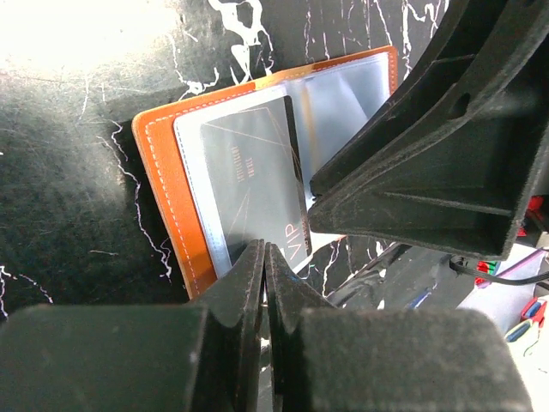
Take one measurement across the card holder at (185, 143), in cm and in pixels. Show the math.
True size ≈ 9.4 cm
Edge pixels: (260, 79), (310, 251)
Size in pixels = sqrt((310 - 260)^2 + (251 - 79)^2) = 179 px
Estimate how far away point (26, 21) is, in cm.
10.1
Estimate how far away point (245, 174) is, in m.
0.143
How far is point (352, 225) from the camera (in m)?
0.153
